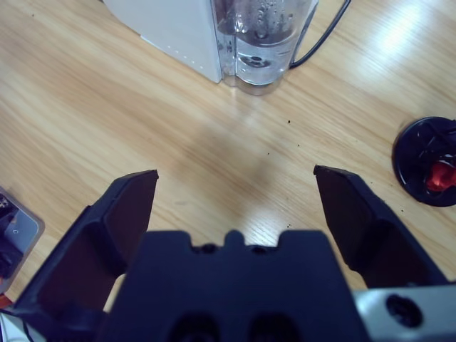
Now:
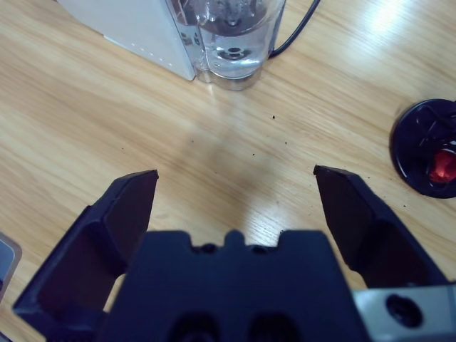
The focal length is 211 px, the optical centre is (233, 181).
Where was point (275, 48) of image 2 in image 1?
[295, 60]
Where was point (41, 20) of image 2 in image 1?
[82, 15]
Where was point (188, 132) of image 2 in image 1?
[210, 129]
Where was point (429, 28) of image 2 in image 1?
[435, 53]
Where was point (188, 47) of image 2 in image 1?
[221, 52]
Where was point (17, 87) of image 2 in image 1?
[54, 75]
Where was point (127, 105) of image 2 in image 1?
[157, 100]
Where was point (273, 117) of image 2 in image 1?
[289, 121]
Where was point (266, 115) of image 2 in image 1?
[282, 119]
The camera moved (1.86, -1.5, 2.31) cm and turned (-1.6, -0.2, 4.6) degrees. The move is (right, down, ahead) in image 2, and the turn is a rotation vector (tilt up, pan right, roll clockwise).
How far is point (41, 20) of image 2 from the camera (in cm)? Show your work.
In image 1: (82, 15)
Lens distortion: too large to triangulate
Depth ≈ 25.9 cm
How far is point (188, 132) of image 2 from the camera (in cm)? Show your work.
In image 1: (210, 129)
Lens distortion: small
Without the rotation = (210, 129) rotated by (1.6, 0.2, -4.6) degrees = (206, 125)
Disparity in x = 206 - 188 = 18 px
Pixels from centre = 206 - 233 = -27 px
Depth = (focal length * move right - pixels from centre * move ahead) / disparity = (211 * 1.86 - (-27) * 2.31) / 18 = (392.46 - (-62.37)) / 18 = 454.83 / 18 = 25.3 cm
